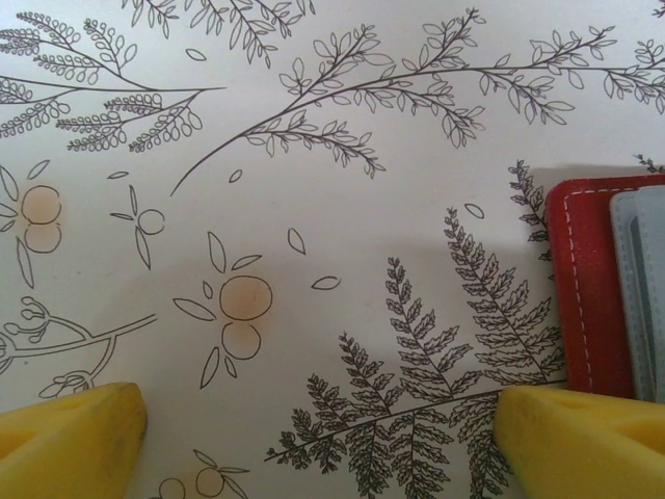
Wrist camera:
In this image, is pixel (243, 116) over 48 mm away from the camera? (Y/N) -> Y
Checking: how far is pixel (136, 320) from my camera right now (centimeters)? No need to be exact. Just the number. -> 10
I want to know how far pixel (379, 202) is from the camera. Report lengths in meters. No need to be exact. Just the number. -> 0.10
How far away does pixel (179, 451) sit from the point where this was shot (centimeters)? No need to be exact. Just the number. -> 9
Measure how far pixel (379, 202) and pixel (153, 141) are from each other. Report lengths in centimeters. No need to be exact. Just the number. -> 6
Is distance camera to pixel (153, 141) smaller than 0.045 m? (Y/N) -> N
